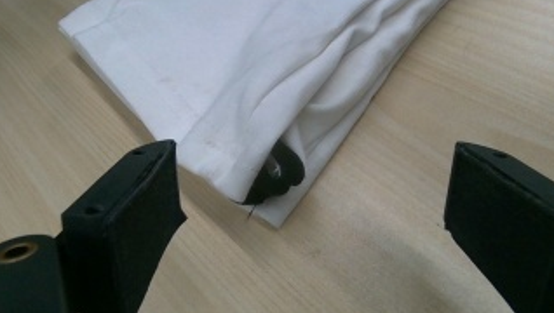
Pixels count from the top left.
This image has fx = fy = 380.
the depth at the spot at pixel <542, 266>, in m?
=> about 0.068 metres
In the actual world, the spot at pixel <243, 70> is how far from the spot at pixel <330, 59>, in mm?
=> about 36 millimetres
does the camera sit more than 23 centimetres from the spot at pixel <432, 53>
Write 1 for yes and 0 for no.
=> 0
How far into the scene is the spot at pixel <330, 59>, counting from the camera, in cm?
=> about 15.0 centimetres
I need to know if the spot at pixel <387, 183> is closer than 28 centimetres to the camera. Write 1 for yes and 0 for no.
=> 1
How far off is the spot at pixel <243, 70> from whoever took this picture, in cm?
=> about 15.7 centimetres
